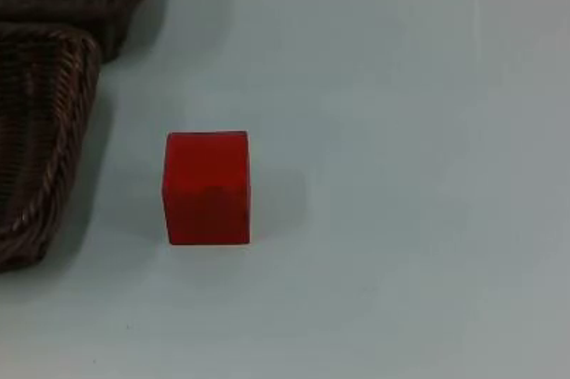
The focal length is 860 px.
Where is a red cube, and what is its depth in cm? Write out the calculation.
Location: (206, 165)
Edge pixels: (206, 133), (206, 244)
Apparent size = 244 − 133 = 111 px
Actual size ≈ 6.6 cm
Depth = focal length × actual size ÷ apparent size = 860 × 6.6 ÷ 111 = 51.1 cm
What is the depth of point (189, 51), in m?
0.646
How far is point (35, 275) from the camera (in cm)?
51.0
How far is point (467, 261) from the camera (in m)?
0.504
